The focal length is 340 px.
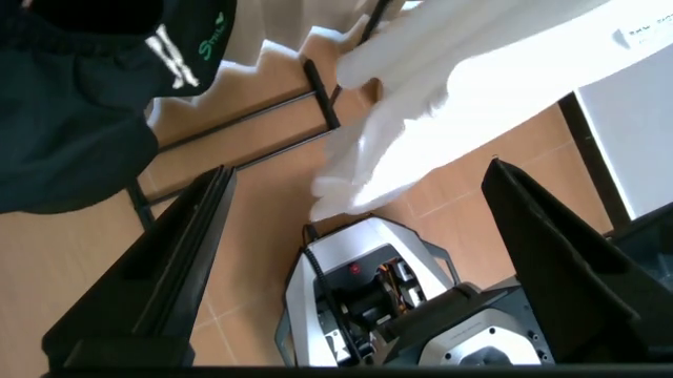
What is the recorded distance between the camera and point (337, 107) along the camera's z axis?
1.345 metres

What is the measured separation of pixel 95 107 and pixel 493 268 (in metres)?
1.458

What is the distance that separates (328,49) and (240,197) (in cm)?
66.9

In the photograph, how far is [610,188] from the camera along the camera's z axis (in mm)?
1475

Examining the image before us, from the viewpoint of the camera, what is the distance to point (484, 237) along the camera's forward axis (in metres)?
1.420

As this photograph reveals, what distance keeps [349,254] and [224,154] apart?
1.914 feet

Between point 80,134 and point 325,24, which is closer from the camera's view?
point 80,134

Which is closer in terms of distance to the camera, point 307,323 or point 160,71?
point 160,71

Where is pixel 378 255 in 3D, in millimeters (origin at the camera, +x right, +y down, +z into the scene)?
(145, 212, 1079)

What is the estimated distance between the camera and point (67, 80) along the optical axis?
0.314 m

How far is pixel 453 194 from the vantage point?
141.2cm

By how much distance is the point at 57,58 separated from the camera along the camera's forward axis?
29.8 cm

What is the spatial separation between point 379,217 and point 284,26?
2.293 ft

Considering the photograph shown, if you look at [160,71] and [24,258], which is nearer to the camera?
[160,71]

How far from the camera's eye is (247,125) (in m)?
1.279

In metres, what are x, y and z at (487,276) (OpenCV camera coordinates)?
(0.638, 0.365, 1.405)

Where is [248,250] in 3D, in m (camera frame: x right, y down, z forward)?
(-0.299, 0.227, 1.249)

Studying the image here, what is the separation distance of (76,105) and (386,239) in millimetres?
895

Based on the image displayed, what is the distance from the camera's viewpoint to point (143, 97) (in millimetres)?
404

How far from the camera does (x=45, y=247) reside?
114.2cm

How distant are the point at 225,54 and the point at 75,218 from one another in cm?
75.2

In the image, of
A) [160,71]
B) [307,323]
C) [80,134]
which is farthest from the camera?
[307,323]

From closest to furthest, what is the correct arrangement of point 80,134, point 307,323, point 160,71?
point 80,134 → point 160,71 → point 307,323
